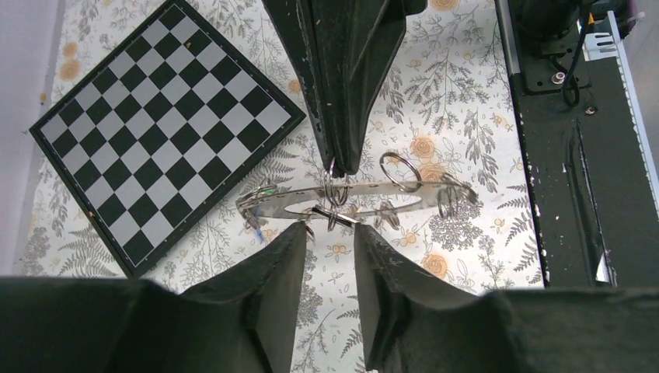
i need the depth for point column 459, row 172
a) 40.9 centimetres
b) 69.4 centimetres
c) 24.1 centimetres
a
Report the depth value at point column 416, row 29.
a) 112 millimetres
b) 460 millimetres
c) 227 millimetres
b
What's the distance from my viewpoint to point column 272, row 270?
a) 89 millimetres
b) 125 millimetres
a
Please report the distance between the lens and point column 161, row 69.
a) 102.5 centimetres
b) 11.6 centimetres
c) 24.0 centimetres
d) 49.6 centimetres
d
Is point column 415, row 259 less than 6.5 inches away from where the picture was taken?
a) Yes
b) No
b
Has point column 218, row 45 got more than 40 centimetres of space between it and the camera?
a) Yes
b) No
a
